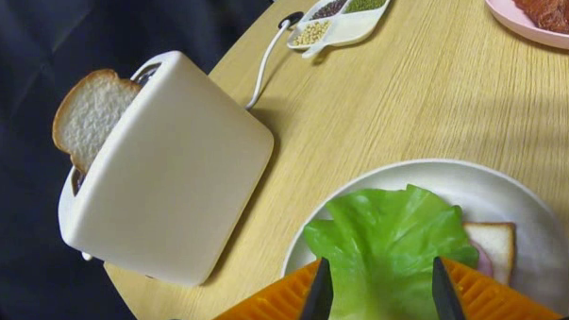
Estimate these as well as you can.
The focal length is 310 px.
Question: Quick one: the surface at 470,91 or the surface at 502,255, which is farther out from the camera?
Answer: surface at 470,91

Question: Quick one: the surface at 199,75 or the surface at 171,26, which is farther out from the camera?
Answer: surface at 171,26

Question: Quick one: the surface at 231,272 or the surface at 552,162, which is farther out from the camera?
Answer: surface at 231,272

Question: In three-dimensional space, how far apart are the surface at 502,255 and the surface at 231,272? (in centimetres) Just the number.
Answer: 25.4

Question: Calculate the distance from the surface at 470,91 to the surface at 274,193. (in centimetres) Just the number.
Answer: 22.7

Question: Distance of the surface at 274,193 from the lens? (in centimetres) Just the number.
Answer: 32.4

